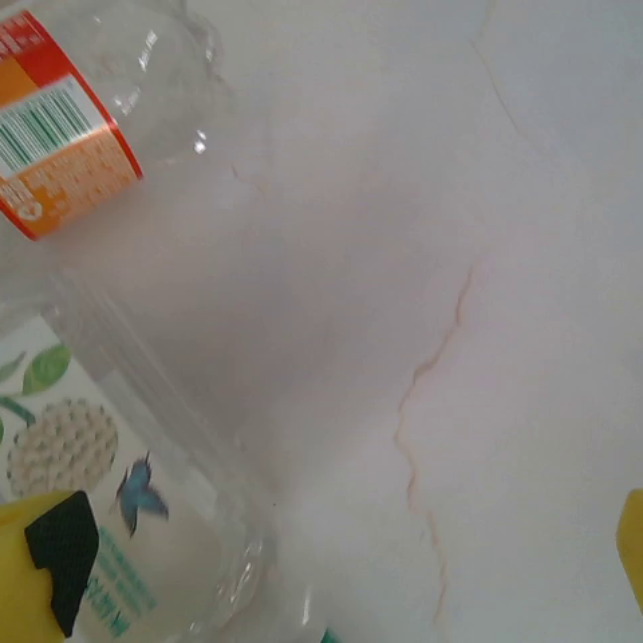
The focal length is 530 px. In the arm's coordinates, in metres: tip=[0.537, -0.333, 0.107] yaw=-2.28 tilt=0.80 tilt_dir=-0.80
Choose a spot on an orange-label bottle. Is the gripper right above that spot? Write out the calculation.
Orange-label bottle: at (43, 133)
Going straight down, the gripper lands at: (332, 514)
Error right in the picture ~ -0.085 m
Error up in the picture ~ 0.102 m
Picture right, in the arm's axes = (cos(yaw), sin(yaw)) = (cos(-2.28), sin(-2.28)) = (-0.651, -0.759)
Picture up, in the arm's axes = (-sin(yaw), cos(yaw)) = (0.759, -0.651)
Move = error right * picture right + error up * picture up = -0.085 * (-0.651, -0.759) + 0.102 * (0.759, -0.651) = (0.133, -0.002) m
New position = tip + move = (0.537, -0.333) + (0.133, -0.002) = (0.670, -0.335) m
Length of the move = sqrt(0.133**2 + (-0.002)**2) = 0.133 m
Lined up (within 0.02 m)? 0.133 >= 0.02, so no
